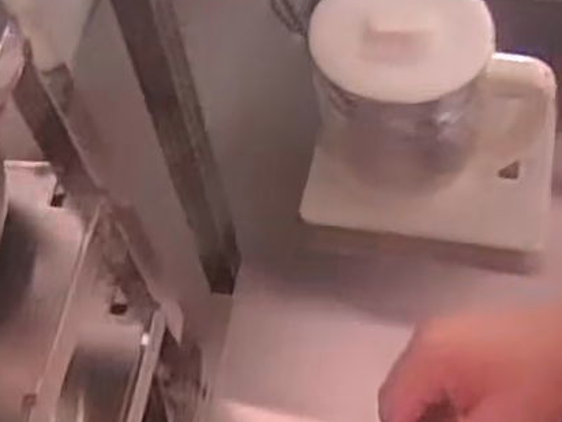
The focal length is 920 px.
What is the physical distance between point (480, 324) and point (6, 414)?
32.7 cm

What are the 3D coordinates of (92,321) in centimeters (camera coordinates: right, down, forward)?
(-14.7, 8.6, 73.5)

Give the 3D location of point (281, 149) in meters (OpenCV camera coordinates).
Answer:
(0.001, -0.071, 1.056)

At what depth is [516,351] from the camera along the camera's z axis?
0.492 metres

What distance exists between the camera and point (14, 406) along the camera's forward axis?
0.636 metres

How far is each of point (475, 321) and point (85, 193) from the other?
0.851 feet

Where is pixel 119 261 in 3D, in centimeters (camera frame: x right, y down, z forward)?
(-12.2, 3.8, 71.3)

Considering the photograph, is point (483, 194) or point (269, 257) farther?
point (269, 257)

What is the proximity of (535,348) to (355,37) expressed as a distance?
36.0cm

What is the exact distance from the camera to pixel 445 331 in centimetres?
49.8

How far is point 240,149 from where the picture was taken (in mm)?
1035

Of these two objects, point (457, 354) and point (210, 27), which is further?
point (210, 27)

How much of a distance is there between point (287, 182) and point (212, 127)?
12.6 centimetres

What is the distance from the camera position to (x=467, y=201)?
2.879ft

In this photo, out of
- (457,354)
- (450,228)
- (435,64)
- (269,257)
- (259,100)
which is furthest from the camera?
(269,257)

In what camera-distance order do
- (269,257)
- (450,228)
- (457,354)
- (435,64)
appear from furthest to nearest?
(269,257) → (450,228) → (435,64) → (457,354)

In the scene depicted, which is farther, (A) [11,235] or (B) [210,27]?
(B) [210,27]

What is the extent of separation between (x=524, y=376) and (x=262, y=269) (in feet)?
2.210

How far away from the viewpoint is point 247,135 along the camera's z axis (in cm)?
102.8

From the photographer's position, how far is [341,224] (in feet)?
2.931

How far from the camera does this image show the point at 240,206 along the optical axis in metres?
1.073

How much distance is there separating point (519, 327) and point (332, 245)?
44.3 cm

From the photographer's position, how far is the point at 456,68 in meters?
0.744
